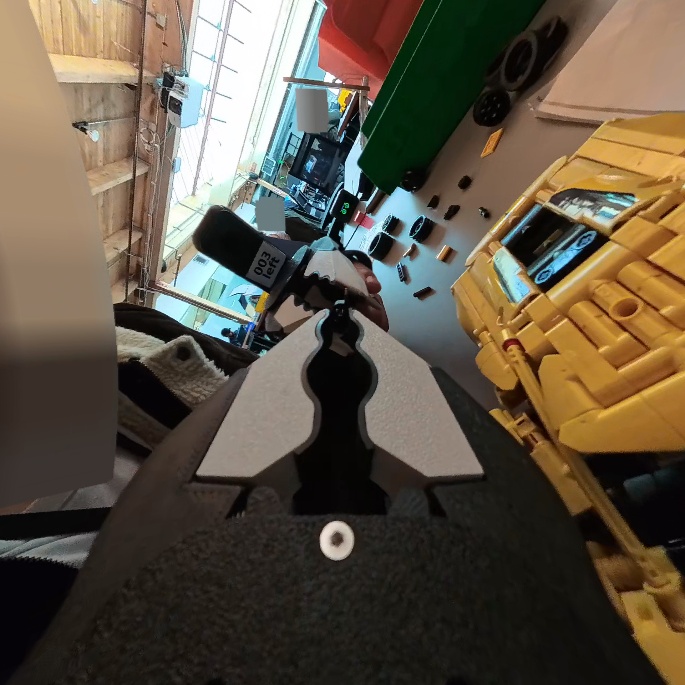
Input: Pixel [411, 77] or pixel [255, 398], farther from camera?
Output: Pixel [411, 77].
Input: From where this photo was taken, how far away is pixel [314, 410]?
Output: 8.0 cm.
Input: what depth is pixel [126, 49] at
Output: 357.1 cm.
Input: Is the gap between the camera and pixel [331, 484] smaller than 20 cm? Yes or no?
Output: No.
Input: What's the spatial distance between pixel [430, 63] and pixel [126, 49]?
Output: 537.9 cm.
